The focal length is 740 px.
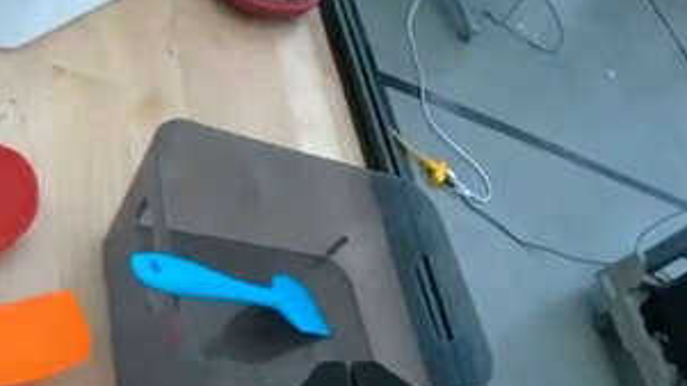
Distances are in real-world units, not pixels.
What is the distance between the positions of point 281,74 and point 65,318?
0.33m

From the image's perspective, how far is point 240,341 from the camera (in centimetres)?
41.4

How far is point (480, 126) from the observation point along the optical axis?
9.341 ft

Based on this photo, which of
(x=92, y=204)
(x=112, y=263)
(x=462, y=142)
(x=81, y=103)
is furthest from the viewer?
(x=462, y=142)

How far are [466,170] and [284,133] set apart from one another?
206.9 centimetres

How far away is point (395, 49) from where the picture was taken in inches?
110.89

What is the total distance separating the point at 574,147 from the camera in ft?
10.75

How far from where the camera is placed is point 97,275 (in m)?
0.38

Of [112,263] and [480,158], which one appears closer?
[112,263]

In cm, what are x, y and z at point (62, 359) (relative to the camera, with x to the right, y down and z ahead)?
(-12.7, 7.5, 31.8)

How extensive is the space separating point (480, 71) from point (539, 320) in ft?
4.01

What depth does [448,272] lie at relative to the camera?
0.45 meters

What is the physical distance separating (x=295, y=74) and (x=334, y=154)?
8.1 centimetres

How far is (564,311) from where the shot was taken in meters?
2.42

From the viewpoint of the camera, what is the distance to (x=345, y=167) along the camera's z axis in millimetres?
434

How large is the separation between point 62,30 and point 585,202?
2781 millimetres

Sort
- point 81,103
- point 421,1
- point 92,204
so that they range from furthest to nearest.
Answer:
point 421,1 → point 81,103 → point 92,204

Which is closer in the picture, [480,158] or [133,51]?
[133,51]

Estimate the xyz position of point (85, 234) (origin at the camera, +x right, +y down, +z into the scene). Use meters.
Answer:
(-0.142, 0.022, 0.395)

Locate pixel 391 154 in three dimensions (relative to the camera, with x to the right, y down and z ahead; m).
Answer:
(0.037, -0.030, 0.608)

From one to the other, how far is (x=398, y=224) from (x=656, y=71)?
15.182 ft

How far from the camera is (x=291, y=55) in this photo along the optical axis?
634 millimetres
